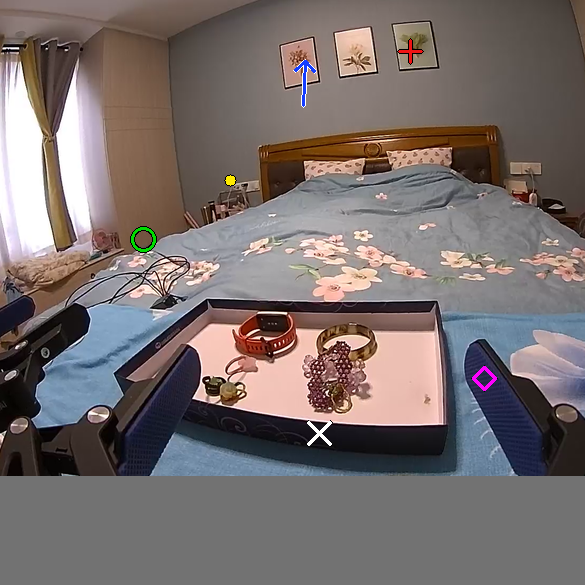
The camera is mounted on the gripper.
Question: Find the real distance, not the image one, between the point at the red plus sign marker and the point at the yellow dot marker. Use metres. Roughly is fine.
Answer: 1.8

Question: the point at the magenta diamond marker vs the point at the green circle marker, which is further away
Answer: point at the green circle marker

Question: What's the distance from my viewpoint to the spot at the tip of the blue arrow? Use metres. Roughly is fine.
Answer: 2.3

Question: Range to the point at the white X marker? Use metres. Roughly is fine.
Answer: 0.2

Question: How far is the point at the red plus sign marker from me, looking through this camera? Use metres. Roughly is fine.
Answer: 2.0

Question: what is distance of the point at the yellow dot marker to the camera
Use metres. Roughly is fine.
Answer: 2.8

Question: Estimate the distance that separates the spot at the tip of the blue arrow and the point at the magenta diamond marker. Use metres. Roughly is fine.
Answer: 2.6

